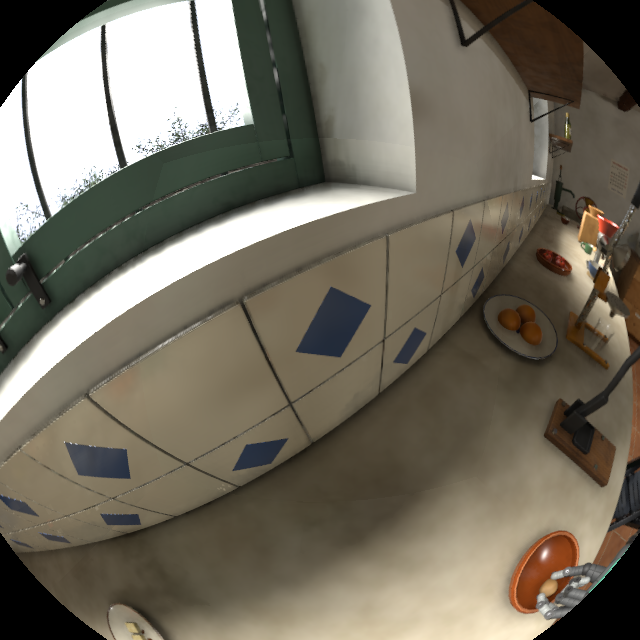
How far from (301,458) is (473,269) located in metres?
0.512

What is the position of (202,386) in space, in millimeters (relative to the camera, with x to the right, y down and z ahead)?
(-98, 56, 171)

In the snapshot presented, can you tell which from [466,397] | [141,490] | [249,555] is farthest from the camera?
[466,397]

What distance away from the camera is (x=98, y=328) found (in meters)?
0.106

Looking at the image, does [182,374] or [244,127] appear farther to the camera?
[244,127]

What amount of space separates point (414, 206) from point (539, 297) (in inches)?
27.32

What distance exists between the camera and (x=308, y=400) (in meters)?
0.275

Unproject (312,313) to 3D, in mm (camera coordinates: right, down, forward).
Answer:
(-7, -6, 206)

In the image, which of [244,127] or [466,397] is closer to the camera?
[244,127]

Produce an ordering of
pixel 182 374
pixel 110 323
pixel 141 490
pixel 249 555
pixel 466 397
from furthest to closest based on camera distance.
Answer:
pixel 466 397, pixel 249 555, pixel 141 490, pixel 182 374, pixel 110 323

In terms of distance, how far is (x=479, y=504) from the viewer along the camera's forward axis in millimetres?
217

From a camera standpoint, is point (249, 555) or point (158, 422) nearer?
point (158, 422)

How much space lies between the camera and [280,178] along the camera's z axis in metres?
0.286

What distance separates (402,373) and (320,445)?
210mm

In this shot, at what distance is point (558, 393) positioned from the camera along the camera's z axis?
297mm

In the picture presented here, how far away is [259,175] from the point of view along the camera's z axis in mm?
267

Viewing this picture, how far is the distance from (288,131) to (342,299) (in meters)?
0.260

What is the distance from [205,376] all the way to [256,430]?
0.379ft

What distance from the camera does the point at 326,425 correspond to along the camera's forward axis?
1.137ft

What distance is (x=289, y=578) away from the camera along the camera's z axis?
18.2 cm

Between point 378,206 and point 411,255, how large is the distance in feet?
0.275

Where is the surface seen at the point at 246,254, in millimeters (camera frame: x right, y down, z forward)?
(-51, -45, 150)

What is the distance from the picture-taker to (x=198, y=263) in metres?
0.142
